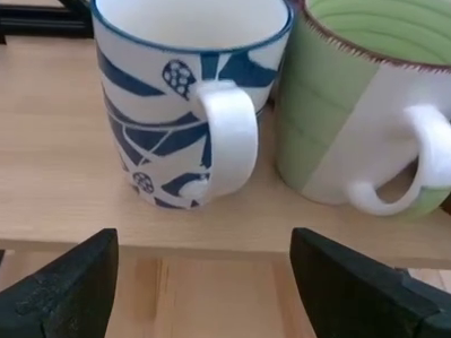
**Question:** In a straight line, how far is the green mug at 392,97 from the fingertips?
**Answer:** I estimate 10.1 cm.

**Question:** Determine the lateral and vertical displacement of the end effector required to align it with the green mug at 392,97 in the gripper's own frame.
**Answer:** To line the gripper up with the green mug at 392,97 in its own frame, it should move 7.8 cm to the right and 3.4 cm up.

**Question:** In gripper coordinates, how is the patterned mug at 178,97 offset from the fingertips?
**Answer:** It needs 0.9 cm to the left, 3.4 cm up and 5.0 cm forward.

